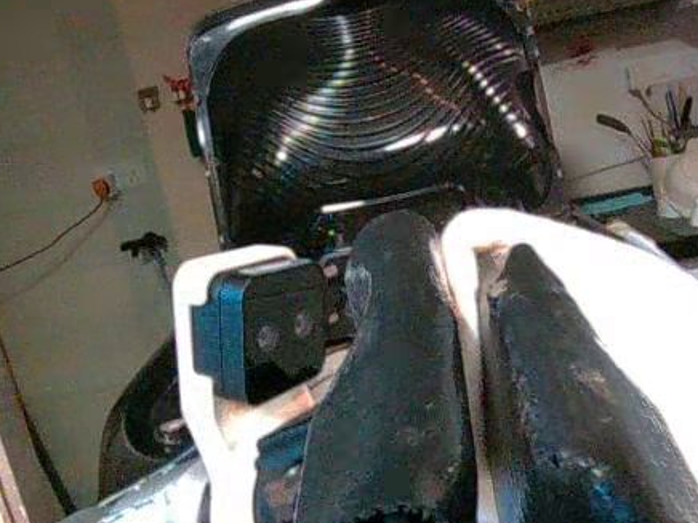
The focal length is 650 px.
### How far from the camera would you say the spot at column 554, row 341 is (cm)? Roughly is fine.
7

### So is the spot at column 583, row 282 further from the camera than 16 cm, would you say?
No.

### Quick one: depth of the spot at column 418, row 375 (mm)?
65

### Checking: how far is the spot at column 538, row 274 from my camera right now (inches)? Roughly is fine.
3

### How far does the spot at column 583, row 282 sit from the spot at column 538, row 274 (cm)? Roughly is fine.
2

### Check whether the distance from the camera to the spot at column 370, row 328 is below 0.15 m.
Yes.

